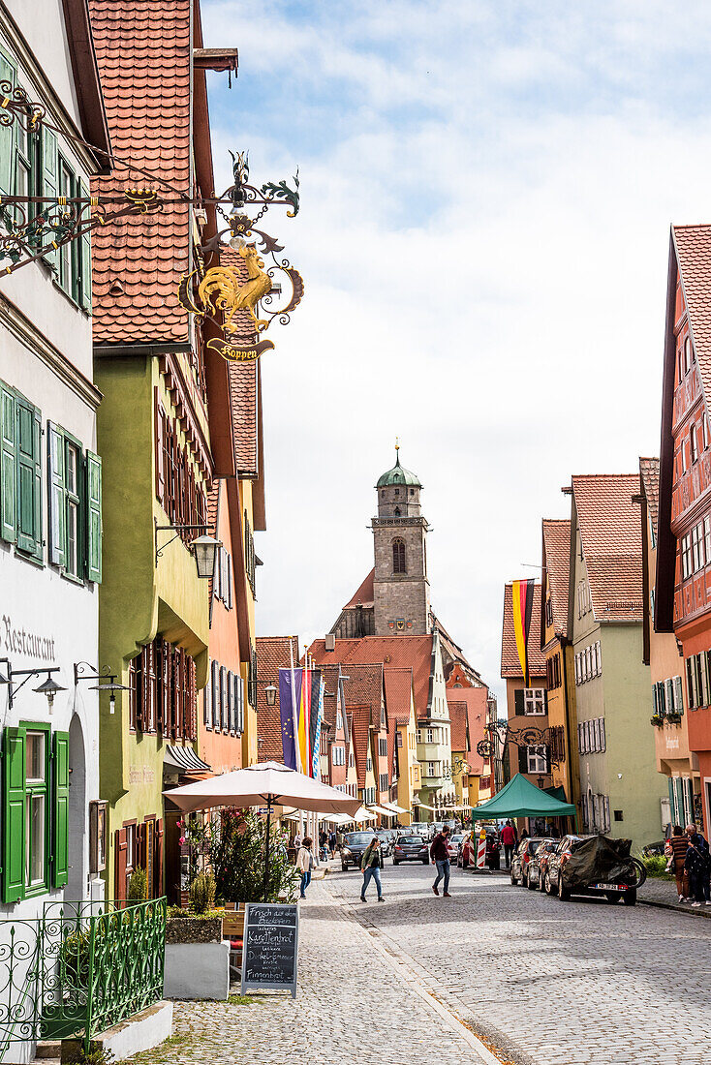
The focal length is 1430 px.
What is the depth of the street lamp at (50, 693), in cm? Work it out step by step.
Edges: (59, 667), (51, 714)
Real size ≈ 35.9 cm
Size in pixels = √((59 - 51)² + (714 - 667)²) = 48 px
Depth = focal length × real size / size in pixels = 1430 × 35.9 / 48 = 1069.5 cm
